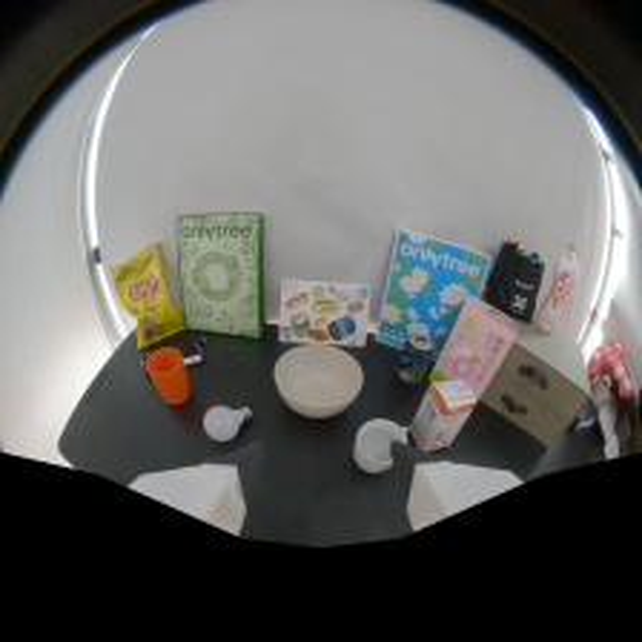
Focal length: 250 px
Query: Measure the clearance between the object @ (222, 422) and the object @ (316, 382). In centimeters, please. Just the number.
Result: 5.3
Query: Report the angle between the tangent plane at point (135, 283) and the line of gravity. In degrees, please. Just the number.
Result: 28
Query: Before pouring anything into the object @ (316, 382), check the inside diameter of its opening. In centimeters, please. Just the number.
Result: 14.1
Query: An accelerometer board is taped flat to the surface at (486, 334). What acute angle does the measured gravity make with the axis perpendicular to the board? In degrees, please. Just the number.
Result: 78
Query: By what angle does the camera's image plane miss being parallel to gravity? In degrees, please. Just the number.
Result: 34
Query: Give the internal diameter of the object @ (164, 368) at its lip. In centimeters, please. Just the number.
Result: 6.7
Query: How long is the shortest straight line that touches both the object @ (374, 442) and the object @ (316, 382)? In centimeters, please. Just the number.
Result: 4.0
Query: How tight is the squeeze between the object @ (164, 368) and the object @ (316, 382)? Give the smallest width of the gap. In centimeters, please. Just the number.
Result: 16.2
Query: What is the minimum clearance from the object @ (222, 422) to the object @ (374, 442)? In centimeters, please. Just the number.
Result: 17.5
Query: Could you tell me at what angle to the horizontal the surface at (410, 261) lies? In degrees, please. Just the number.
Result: 89
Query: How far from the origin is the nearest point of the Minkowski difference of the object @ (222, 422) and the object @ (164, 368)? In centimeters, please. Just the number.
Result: 8.5
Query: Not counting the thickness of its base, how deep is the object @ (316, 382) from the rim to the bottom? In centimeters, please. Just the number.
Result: 6.8
